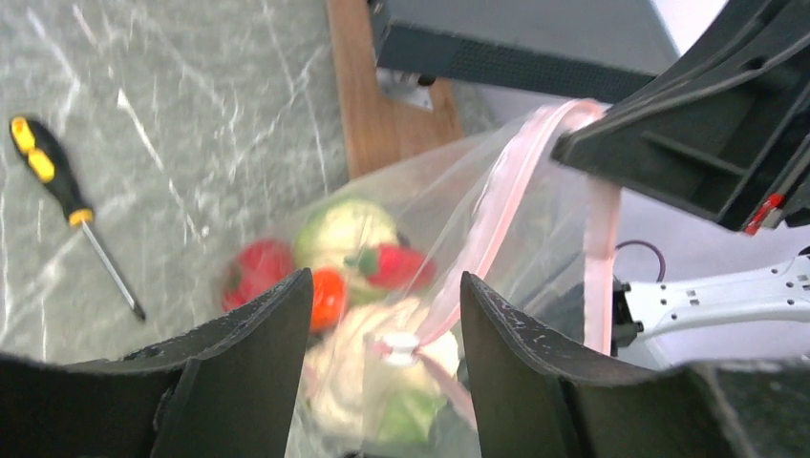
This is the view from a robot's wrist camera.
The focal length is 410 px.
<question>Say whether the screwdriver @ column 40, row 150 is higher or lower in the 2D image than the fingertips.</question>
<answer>higher</answer>
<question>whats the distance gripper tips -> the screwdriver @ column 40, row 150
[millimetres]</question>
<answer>359 millimetres</answer>
